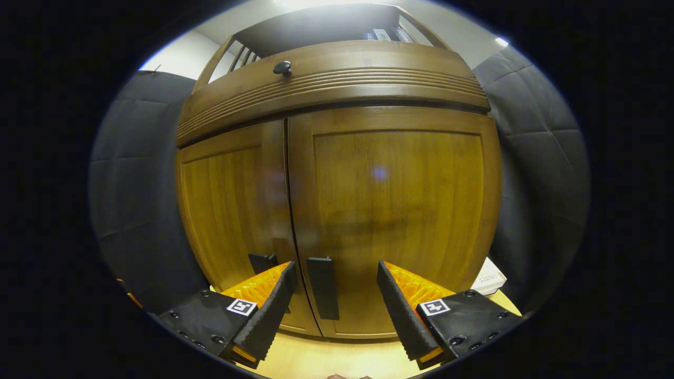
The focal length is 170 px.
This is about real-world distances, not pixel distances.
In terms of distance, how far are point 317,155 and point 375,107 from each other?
92mm

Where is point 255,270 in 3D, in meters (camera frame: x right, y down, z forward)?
(-0.115, 0.121, 0.192)

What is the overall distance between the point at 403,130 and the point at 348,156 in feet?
0.229

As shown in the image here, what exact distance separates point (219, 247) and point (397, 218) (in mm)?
304

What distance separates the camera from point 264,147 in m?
0.195

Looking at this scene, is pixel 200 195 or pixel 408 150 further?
pixel 200 195

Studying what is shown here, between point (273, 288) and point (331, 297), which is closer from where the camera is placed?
point (273, 288)

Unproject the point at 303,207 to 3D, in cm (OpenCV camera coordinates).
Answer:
(-4.2, 1.8, 19.9)

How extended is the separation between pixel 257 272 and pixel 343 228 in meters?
0.140

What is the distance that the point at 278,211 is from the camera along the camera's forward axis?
0.676 feet

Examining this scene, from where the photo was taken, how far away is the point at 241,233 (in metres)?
0.224

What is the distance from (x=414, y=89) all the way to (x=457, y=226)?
193 millimetres

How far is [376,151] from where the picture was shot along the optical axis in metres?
0.173

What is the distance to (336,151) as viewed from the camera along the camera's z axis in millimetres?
181

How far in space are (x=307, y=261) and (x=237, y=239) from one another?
0.451 feet

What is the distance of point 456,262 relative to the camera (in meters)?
0.173

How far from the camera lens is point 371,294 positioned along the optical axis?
207 millimetres

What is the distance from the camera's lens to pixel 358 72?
0.156 meters

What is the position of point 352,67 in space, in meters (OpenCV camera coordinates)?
(0.018, -0.181, 0.156)

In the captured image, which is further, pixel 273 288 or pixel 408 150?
pixel 408 150

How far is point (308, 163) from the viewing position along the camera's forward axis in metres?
0.189

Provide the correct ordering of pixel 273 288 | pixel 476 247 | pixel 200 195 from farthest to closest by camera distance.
pixel 200 195, pixel 476 247, pixel 273 288

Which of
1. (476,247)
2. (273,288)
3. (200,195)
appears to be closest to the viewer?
(273,288)
